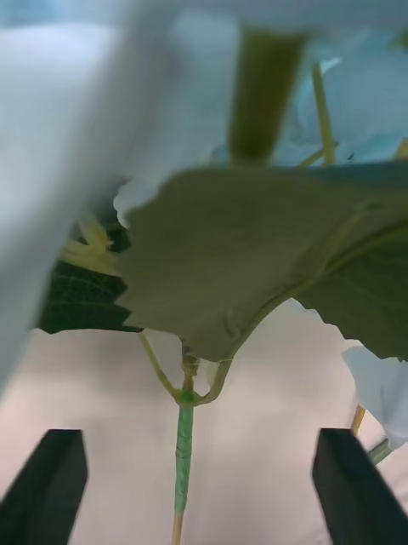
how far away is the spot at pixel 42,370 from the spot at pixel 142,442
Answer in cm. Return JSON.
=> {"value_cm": 5}
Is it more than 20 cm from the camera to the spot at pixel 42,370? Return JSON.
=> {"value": false}
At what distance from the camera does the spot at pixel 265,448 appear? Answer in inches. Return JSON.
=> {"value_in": 6}
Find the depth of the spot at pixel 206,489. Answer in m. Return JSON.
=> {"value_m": 0.15}
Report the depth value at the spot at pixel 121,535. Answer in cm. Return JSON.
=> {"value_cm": 14}
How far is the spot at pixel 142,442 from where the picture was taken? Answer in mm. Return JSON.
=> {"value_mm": 136}
